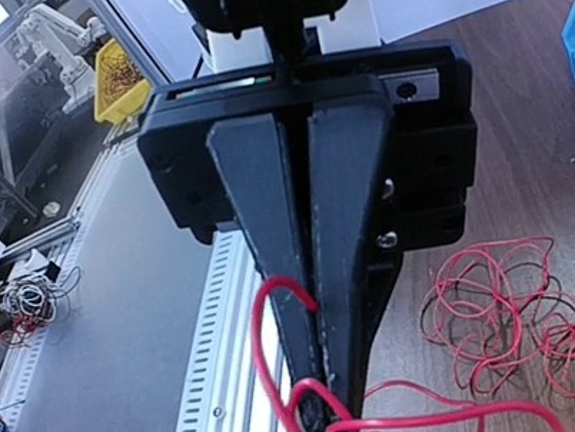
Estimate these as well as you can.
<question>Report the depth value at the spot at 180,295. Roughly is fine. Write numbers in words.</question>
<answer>Fifty-seven centimetres.</answer>
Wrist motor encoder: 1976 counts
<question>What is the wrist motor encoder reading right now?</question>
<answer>1976 counts</answer>
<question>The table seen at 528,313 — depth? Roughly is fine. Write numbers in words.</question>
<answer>Thirty-three centimetres.</answer>
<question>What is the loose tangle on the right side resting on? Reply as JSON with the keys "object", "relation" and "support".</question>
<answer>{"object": "tangle of red wire", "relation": "on", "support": "brown wood-look surface"}</answer>
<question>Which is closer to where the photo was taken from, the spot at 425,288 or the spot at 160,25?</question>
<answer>The spot at 425,288.</answer>
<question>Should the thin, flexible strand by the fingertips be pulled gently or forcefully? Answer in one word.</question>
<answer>Gently</answer>
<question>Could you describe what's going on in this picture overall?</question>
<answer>A black two-fingered gripper points down over a work area, with a red wire looping around its fingertips. More tangled red wire lies on a brown wood-look surface to the right, and a grey surface with slotted metal edging is on the left. A yellow bin and some pale robotic-looking equipment are in the background.</answer>
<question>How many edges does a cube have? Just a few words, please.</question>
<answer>Twelve edges</answer>
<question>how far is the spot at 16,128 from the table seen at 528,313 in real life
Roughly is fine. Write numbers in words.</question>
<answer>Four hundred six centimetres.</answer>
